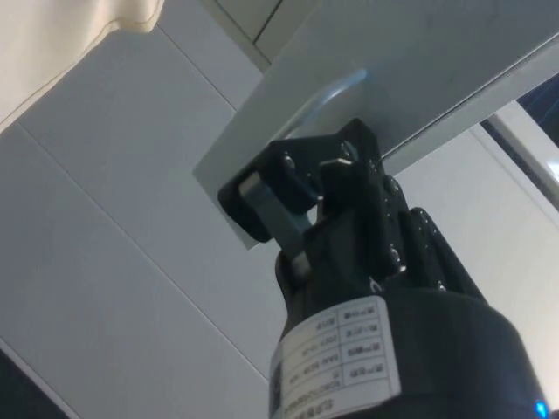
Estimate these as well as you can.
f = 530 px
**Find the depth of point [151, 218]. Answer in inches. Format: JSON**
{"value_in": 51.4}

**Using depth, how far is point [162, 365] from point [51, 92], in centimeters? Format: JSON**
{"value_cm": 71.2}

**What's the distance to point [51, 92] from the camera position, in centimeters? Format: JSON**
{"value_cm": 127.4}

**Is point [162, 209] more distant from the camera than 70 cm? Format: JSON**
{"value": true}

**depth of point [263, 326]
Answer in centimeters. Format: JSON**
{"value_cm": 132.9}

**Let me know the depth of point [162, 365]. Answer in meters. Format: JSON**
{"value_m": 1.326}

